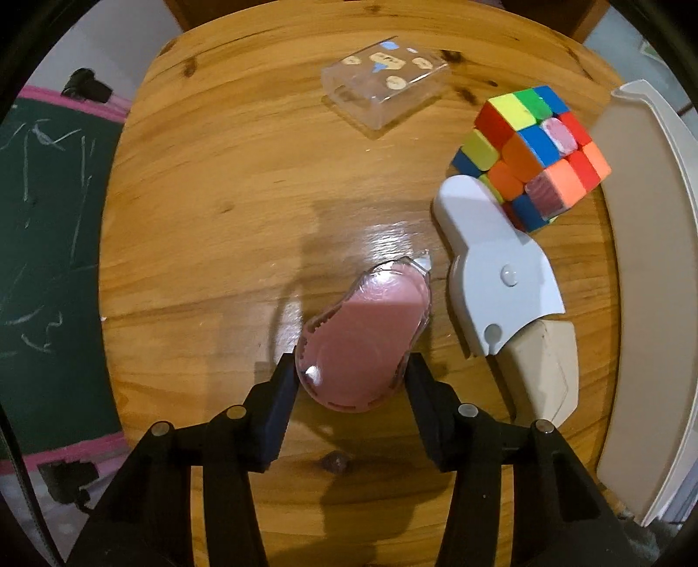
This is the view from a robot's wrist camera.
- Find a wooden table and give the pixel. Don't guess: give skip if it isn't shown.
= (210, 218)
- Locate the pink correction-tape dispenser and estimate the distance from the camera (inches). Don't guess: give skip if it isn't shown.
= (367, 314), 4 inches
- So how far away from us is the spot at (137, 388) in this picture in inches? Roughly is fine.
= 5
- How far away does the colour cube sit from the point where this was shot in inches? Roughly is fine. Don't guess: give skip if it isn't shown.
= 3
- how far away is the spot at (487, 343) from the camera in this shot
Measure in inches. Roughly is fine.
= 4
